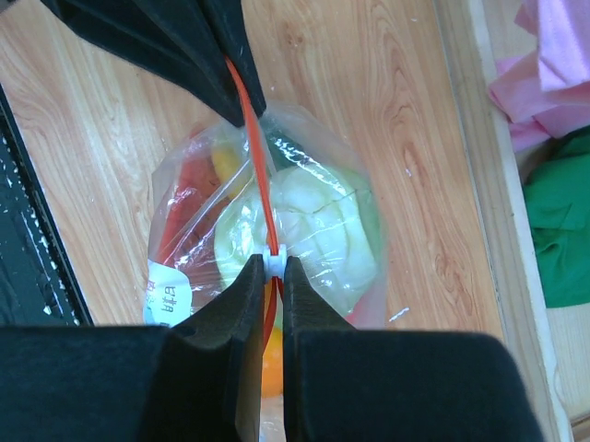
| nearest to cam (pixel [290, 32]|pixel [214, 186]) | pixel [214, 186] |
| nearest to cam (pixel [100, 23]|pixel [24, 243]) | pixel [100, 23] |
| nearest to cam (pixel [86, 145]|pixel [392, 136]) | pixel [86, 145] |
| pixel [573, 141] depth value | 36.1 centimetres |
